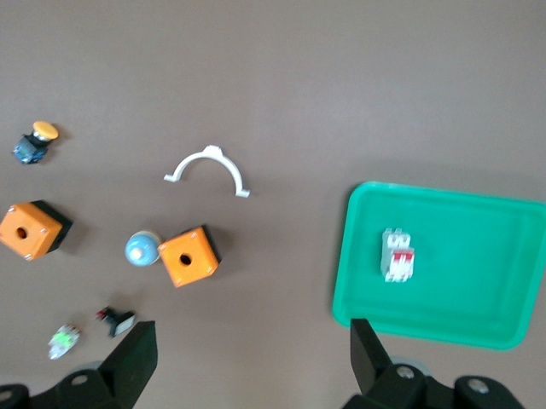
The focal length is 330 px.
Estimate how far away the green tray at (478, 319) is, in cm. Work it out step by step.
Actual size ≈ 26.4 cm
Edge pixels: (430, 339), (452, 192)
Size in the image = √((452 − 430)² + (339 − 192)²) = 149 px
Distance = focal length × actual size ÷ size in the image = 330 × 26.4 ÷ 149 = 58.5 cm
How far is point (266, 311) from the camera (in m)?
0.63
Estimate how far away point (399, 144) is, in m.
0.55
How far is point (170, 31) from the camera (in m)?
0.55
